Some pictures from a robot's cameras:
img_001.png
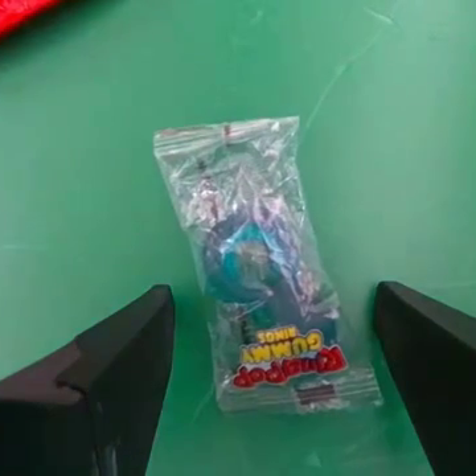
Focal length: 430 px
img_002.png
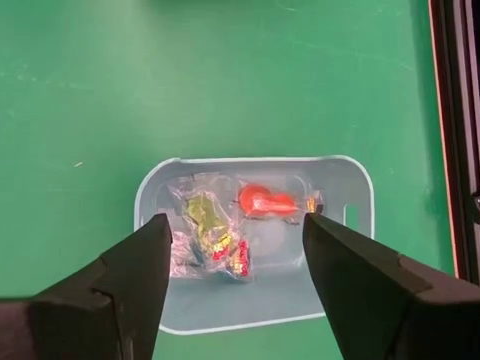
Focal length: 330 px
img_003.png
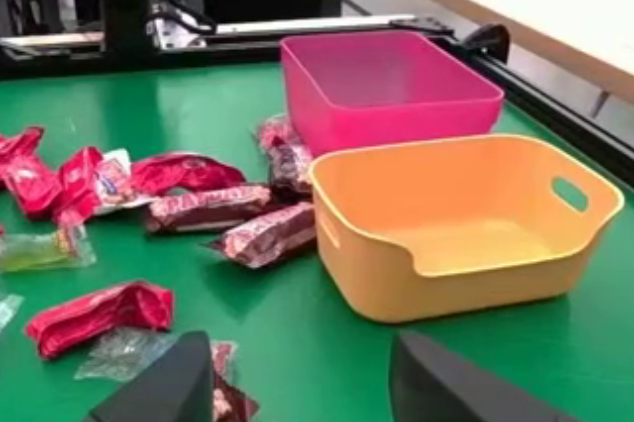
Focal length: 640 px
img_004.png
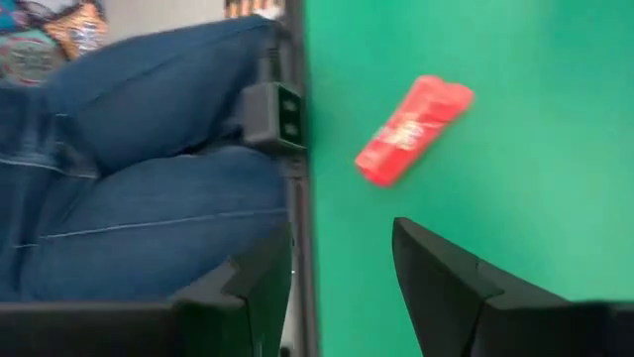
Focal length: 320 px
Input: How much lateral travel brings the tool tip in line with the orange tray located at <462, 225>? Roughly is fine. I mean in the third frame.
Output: 0.13 m to the right
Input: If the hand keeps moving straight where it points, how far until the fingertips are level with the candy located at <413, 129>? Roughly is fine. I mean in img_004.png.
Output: 0.11 m
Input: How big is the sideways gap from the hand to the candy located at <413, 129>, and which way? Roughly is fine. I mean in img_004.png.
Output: 0.05 m to the right
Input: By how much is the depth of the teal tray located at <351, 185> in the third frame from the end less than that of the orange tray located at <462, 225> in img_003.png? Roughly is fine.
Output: 0.19 m
